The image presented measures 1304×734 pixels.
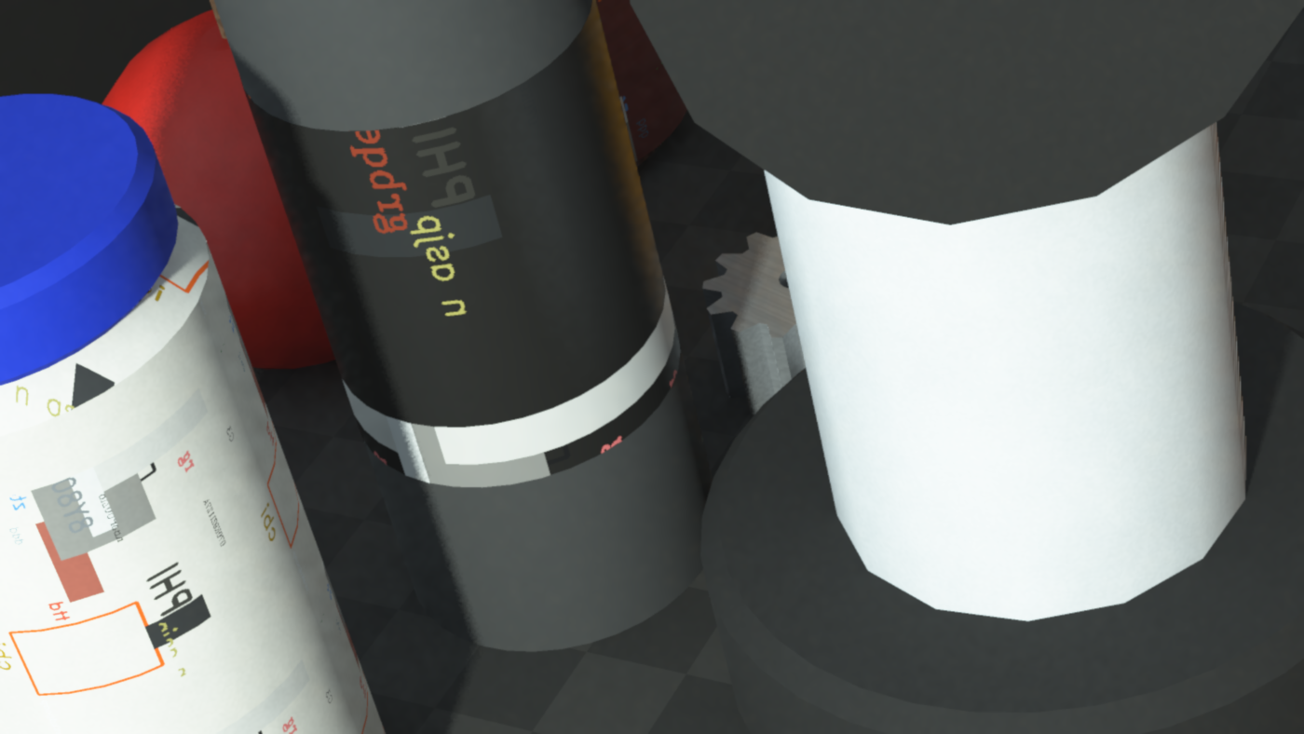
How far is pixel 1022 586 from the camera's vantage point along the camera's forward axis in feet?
1.456

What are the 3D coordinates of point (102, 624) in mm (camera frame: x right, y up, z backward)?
(-80, -38, -417)

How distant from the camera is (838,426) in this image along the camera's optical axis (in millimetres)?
446

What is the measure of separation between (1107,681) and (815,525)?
0.063 metres

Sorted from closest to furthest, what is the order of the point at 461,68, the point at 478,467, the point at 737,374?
the point at 461,68 < the point at 478,467 < the point at 737,374

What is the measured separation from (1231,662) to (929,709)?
0.152ft

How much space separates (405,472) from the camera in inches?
19.67

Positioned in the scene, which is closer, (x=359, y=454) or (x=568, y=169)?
(x=568, y=169)

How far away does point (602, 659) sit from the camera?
51.2cm

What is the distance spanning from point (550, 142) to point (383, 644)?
0.381 feet

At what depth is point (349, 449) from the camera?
57.6 centimetres

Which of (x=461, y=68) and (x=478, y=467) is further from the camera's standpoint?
(x=478, y=467)

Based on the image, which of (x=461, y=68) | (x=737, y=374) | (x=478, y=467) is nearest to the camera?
(x=461, y=68)

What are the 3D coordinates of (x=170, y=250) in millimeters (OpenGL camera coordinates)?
(-69, 17, -408)

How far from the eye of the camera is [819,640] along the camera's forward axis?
45.4cm

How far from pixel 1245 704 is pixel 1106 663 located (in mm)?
22

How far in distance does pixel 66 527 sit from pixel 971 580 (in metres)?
0.140

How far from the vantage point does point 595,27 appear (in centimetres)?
46.7

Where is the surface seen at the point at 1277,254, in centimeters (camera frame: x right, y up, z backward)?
(12.4, 2.2, -56.5)

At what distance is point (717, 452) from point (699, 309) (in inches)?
1.85

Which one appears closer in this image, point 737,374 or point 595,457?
point 595,457

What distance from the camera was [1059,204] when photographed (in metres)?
0.400

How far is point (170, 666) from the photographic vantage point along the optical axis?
42.5 centimetres
